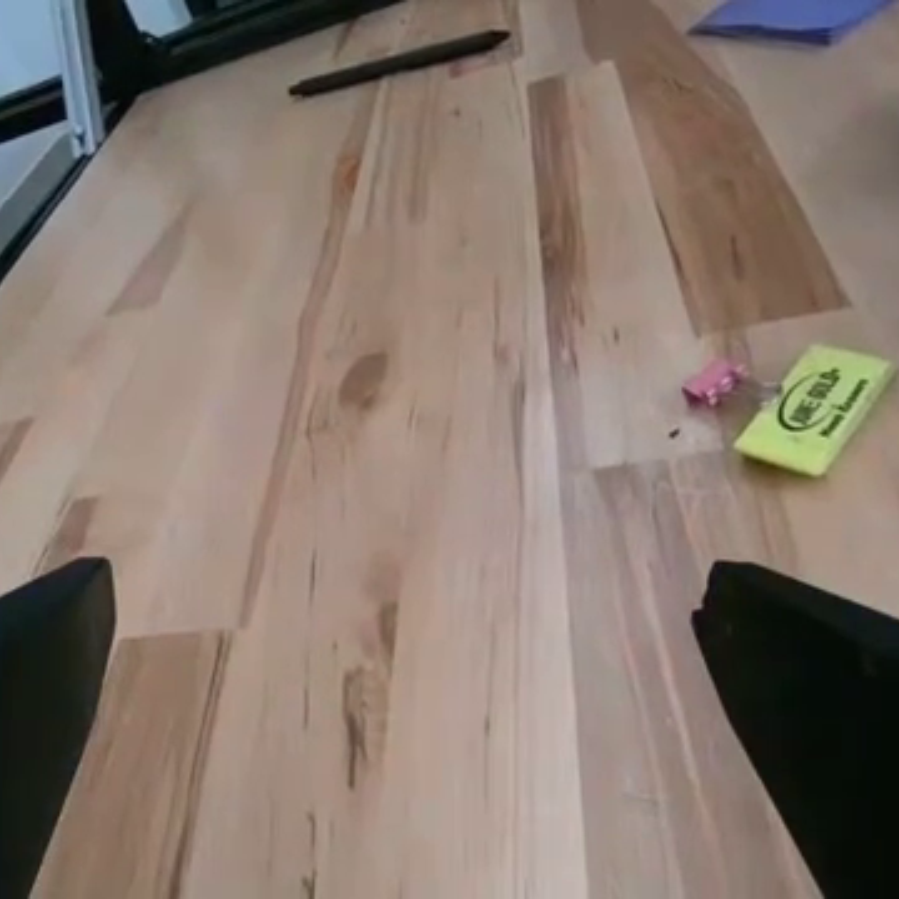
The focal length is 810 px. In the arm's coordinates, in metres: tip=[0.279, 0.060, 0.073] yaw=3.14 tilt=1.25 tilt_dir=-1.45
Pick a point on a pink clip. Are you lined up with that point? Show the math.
Pink clip: pixel (717, 375)
Going straight down, the gripper lands at: (539, 857)
Offset right in the image ≈ 0.076 m
Offset up in the image ≈ 0.119 m
Image right, in the arm's axes = (cos(yaw), sin(yaw)) = (cos(3.14), sin(3.14)) = (-1.000, 0.002)
Image up, in the arm's axes = (-sin(yaw), cos(yaw)) = (-0.002, -1.000)
Move = offset right * image right + offset up * image up = 0.076 * (-1.000, 0.002) + 0.119 * (-0.002, -1.000) = (-0.076, -0.119) m
Goal = tip + move = (0.279, 0.060) + (-0.076, -0.119) = (0.203, -0.059) m
Length of the move = sqrt((-0.076)^2 + (-0.119)^2) = 0.141 m
Lined up (within 0.02 m)? 0.141 >= 0.02, so no
